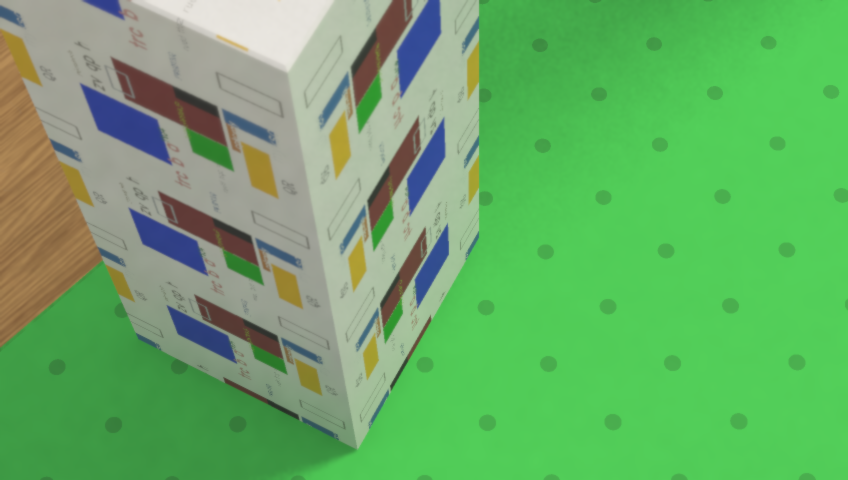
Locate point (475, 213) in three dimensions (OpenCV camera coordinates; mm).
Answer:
(15, -8, 527)

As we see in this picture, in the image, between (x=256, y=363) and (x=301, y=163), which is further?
(x=256, y=363)

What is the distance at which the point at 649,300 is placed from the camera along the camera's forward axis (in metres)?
0.537

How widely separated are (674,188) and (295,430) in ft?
0.443

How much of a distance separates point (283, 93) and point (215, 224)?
3.37 inches

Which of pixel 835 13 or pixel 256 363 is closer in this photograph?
pixel 256 363

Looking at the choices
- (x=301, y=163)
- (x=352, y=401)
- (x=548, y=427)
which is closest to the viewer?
(x=301, y=163)

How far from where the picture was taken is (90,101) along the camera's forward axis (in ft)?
1.282

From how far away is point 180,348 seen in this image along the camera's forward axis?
521mm

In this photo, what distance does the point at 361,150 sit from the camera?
394 millimetres

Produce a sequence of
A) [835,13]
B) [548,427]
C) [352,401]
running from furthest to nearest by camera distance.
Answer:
[835,13] > [548,427] > [352,401]

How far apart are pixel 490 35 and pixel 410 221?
0.133m

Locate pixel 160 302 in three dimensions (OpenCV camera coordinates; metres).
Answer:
(-0.071, 0.017, 0.492)

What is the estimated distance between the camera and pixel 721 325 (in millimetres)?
533

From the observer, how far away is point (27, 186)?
5.008ft

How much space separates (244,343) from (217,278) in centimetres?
4.0

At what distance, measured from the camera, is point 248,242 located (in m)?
0.417

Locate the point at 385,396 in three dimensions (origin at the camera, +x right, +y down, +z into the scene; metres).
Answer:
(-0.011, 0.044, 0.523)

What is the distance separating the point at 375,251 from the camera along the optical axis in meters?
0.442

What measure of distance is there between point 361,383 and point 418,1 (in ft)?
0.448

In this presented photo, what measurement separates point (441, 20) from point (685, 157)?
16.9cm

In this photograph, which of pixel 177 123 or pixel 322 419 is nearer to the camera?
pixel 177 123

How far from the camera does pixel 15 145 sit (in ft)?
5.063
